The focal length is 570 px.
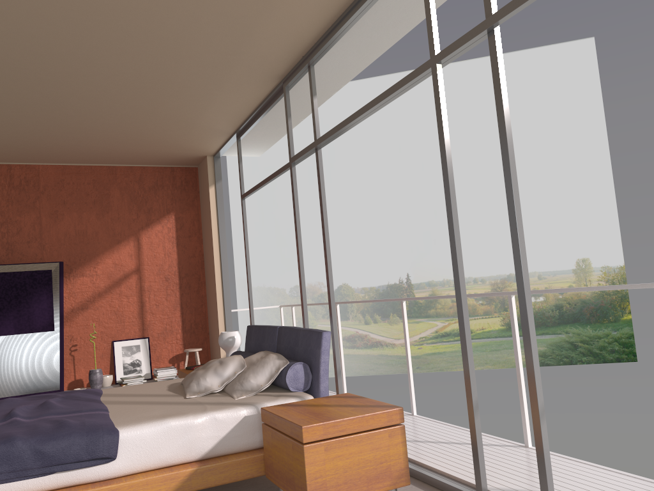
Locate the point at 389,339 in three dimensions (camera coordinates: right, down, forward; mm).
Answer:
(2629, 3937, 23672)

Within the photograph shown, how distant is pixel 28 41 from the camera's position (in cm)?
406

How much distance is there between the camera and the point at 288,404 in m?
3.25

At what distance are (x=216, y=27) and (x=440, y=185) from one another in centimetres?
2023

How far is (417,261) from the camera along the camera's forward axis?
2358 centimetres

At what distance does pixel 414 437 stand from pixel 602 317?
20144mm

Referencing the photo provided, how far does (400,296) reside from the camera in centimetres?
2367

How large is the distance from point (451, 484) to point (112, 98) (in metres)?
4.36

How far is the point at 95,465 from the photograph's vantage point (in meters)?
2.90

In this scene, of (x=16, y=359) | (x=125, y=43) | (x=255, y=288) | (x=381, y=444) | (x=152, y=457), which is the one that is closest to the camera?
(x=381, y=444)

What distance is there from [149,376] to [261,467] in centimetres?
463

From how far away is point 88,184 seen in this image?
7.46 metres

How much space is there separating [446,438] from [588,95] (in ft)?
71.4

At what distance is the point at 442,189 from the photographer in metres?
23.5

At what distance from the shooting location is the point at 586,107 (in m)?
22.3

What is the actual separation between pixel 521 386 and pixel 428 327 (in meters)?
20.0

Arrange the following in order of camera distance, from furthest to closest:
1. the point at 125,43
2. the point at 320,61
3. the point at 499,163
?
1. the point at 499,163
2. the point at 320,61
3. the point at 125,43

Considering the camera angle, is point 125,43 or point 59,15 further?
point 125,43

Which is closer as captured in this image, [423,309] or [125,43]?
[125,43]

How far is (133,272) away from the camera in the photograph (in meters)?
7.56

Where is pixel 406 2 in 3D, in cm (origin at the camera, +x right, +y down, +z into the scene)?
(56, -171, 399)

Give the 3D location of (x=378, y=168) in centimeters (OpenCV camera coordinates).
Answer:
(220, -330, 2426)

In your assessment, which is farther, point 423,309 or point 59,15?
point 423,309
